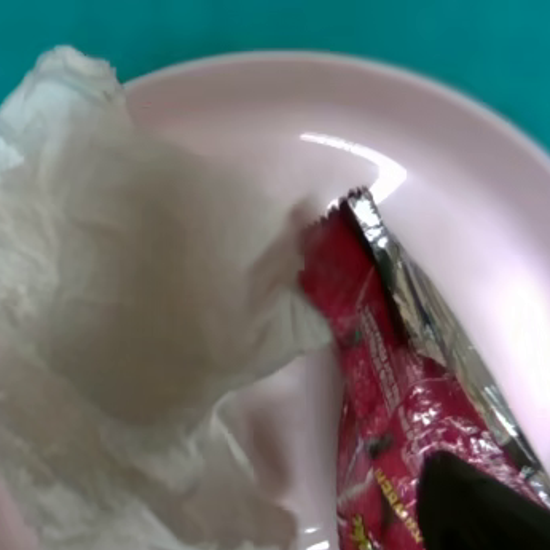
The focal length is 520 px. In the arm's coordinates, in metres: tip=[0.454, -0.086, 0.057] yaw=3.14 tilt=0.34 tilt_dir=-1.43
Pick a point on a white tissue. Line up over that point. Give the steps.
White tissue: at (147, 313)
Where the gripper would land: (207, 403)
Gap right in the image ≈ -0.016 m
Gap up in the image ≈ 0.023 m
Image right, in the arm's axes = (cos(yaw), sin(yaw)) = (cos(3.14), sin(3.14)) = (-1.000, 0.002)
Image up, in the arm's axes = (-sin(yaw), cos(yaw)) = (-0.002, -1.000)
Move = gap right × image right + gap up × image up = -0.016 × (-1.000, 0.002) + 0.023 × (-0.002, -1.000) = (0.016, -0.023) m
New position = tip + move = (0.454, -0.086) + (0.016, -0.023) = (0.470, -0.109) m
Length of the move = √(0.016² + (-0.023)²) = 0.028 m
Lined up to begin with (within 0.02 m)? 0.028 ≥ 0.02, so no
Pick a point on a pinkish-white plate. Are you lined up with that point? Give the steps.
Pinkish-white plate: at (327, 121)
Where the gripper would land: (207, 403)
Gap right in the image ≈ 0.028 m
Gap up in the image ≈ 0.071 m
Image right, in the arm's axes = (cos(yaw), sin(yaw)) = (cos(3.14), sin(3.14)) = (-1.000, 0.002)
Image up, in the arm's axes = (-sin(yaw), cos(yaw)) = (-0.002, -1.000)
Move = gap right × image right + gap up × image up = 0.028 × (-1.000, 0.002) + 0.071 × (-0.002, -1.000) = (-0.028, -0.071) m
New position = tip + move = (0.454, -0.086) + (-0.028, -0.071) = (0.426, -0.157) m
Length of the move = √((-0.028)² + (-0.071)²) = 0.076 m
Lined up (within 0.02 m)? 0.076 ≥ 0.02, so no
